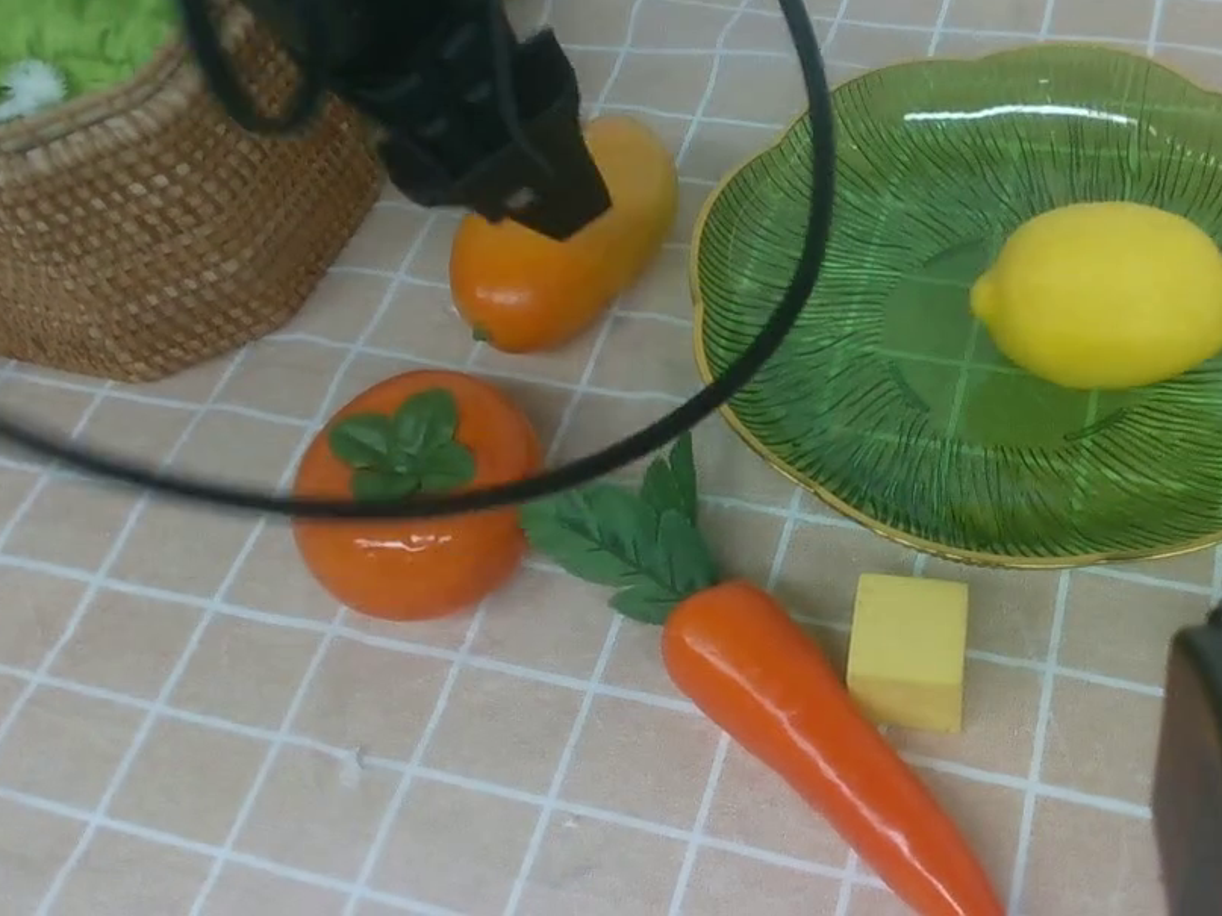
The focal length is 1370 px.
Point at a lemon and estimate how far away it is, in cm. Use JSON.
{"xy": [1110, 297], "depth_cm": 45.5}
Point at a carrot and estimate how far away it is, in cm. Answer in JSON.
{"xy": [747, 663], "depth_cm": 41.5}
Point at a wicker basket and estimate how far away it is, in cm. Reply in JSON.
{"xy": [100, 236], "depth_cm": 48.4}
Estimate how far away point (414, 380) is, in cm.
47.6
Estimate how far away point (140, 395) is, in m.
0.552
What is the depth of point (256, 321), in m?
0.554
